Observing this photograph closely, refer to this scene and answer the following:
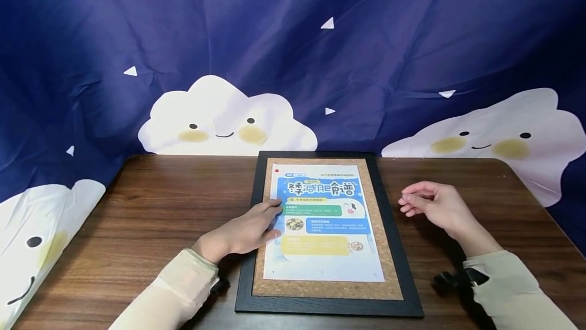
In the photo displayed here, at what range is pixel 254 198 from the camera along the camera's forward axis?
0.574m

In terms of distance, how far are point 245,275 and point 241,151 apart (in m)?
0.358

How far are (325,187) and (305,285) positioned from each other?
239 millimetres

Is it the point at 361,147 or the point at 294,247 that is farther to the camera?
the point at 361,147

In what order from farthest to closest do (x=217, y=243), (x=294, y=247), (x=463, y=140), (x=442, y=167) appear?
1. (x=442, y=167)
2. (x=463, y=140)
3. (x=294, y=247)
4. (x=217, y=243)

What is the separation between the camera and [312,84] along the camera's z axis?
1.777 feet

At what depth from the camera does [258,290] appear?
0.441m

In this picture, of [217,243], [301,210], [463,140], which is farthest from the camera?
[463,140]

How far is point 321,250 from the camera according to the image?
49.2 cm

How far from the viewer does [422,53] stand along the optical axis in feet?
1.464

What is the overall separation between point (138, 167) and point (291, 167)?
1.394 ft

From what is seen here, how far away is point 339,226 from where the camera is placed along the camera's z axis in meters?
0.527

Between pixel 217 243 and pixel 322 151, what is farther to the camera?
pixel 322 151

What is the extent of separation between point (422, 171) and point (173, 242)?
2.066 ft

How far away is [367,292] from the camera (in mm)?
438

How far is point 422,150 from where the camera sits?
0.666 metres

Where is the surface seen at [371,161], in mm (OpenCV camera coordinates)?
(202, -11, 660)

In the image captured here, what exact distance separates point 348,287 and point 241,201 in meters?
0.293

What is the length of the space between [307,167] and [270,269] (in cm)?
28.5

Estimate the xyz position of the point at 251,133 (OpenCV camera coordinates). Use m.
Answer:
(-0.109, -0.091, 0.651)

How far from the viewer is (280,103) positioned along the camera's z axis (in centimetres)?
57.8

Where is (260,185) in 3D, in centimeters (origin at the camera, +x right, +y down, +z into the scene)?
(-7.8, 5.5, 60.1)
